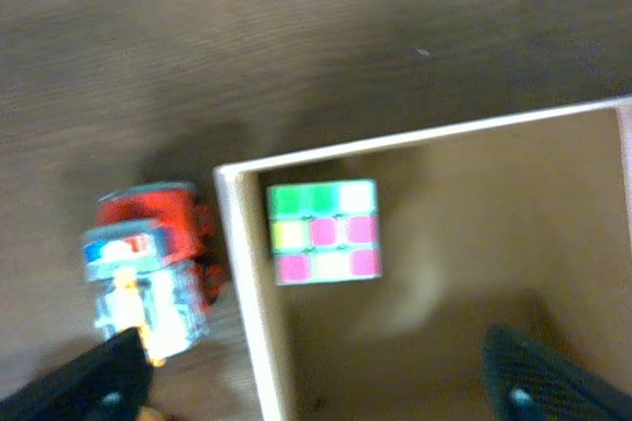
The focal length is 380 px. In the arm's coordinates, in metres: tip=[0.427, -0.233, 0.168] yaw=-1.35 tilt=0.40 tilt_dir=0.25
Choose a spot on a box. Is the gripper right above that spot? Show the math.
Box: pixel (517, 216)
Going straight down, the gripper lands at: (320, 259)
Gap right in the image ≈ 0.138 m
Gap up in the image ≈ 0.021 m
Image right, in the arm's axes = (cos(yaw), sin(yaw)) = (cos(-1.35), sin(-1.35)) = (0.219, -0.976)
Image up, in the arm's axes = (-sin(yaw), cos(yaw)) = (0.976, 0.219)
Move = gap right · image right + gap up · image up = 0.138 · (0.219, -0.976) + 0.021 · (0.976, 0.219) = (0.051, -0.130) m
Target = tip + move = (0.427, -0.233) + (0.051, -0.130) = (0.478, -0.363) m
Distance to move = √(0.051² + (-0.130)²) = 0.140 m
Lined up (within 0.02 m)? 0.140 ≥ 0.02, so no
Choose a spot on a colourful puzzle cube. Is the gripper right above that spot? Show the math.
Colourful puzzle cube: pixel (322, 212)
Going straight down, the gripper lands at: (320, 259)
Gap right in the image ≈ 0.001 m
Gap up in the image ≈ 0.026 m
Image right, in the arm's axes = (cos(yaw), sin(yaw)) = (cos(-1.35), sin(-1.35)) = (0.219, -0.976)
Image up, in the arm's axes = (-sin(yaw), cos(yaw)) = (0.976, 0.219)
Move = gap right · image right + gap up · image up = 0.001 · (0.219, -0.976) + 0.026 · (0.976, 0.219) = (0.026, 0.005) m
Target = tip + move = (0.427, -0.233) + (0.026, 0.005) = (0.453, -0.228) m
Distance to move = √(0.026² + 0.005²) = 0.026 m
Lined up (within 0.02 m)? 0.026 ≥ 0.02, so no
